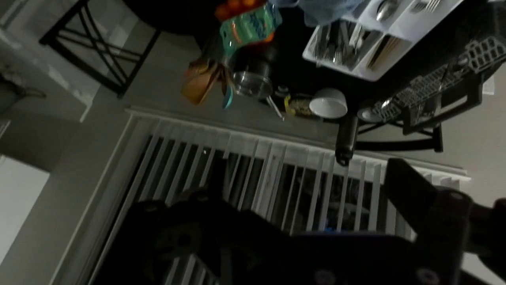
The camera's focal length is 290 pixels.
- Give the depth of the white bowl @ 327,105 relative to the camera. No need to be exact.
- 45 in or so.
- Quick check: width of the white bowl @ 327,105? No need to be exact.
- It measures about 5 in.
